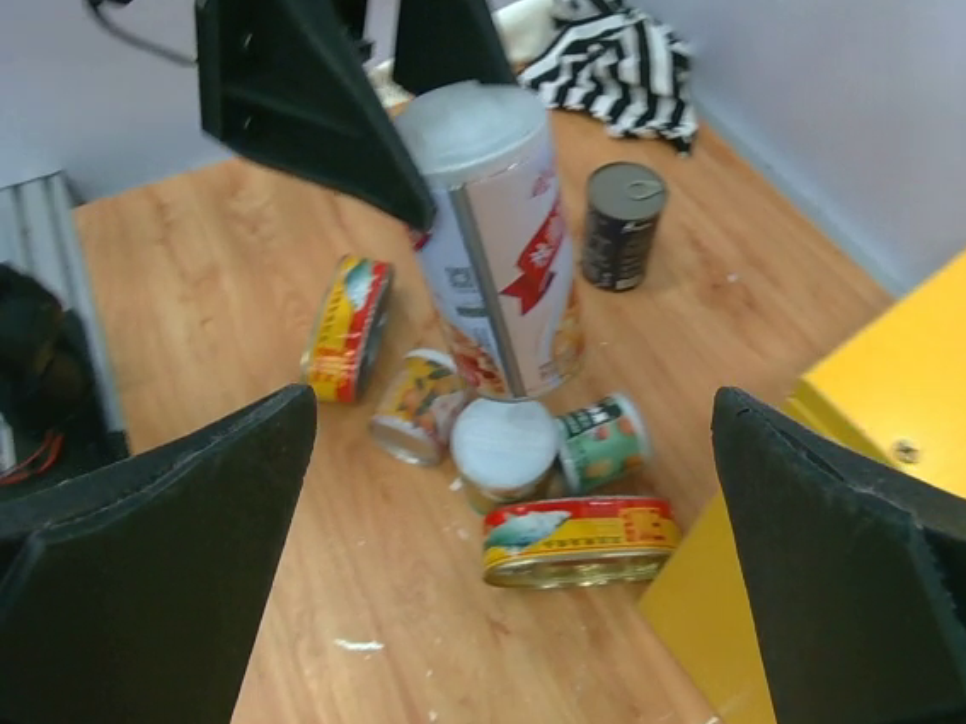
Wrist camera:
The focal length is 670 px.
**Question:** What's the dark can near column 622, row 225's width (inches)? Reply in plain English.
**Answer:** Width-wise, the dark can near column 622, row 225 comes in at 2.6 inches.

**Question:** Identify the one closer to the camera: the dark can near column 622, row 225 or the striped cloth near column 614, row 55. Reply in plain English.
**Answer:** Depth-wise, of the dark can near column 622, row 225 and the striped cloth near column 614, row 55, the nearer is the dark can.

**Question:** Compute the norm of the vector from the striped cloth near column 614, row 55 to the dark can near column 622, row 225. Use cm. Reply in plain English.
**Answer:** distance from the striped cloth near column 614, row 55 to the dark can near column 622, row 225 is roughly 34.2 centimeters

